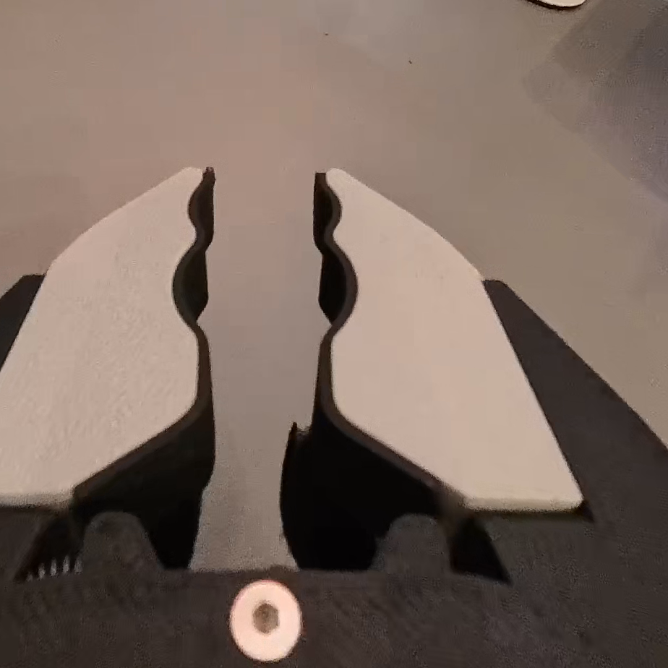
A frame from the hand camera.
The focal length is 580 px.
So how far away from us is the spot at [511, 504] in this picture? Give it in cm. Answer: I'd estimate 7.1 cm.
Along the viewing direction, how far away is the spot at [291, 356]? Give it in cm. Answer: It's about 22.2 cm away.
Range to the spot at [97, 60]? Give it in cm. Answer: The depth is 26.2 cm.
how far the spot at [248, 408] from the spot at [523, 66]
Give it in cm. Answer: I'd say 27.1 cm.
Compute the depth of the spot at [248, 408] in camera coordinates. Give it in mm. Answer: Its depth is about 210 mm.
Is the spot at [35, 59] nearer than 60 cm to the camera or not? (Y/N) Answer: Y.
